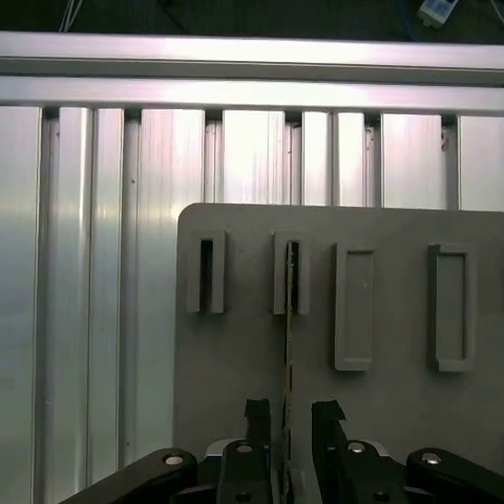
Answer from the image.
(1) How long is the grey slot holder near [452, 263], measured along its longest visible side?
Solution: I'd put the grey slot holder near [452, 263] at 5.7 centimetres.
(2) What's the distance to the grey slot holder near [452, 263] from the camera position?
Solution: Depth: 19.1 centimetres.
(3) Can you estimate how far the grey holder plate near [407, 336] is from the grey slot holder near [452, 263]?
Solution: That's roughly 4.0 centimetres.
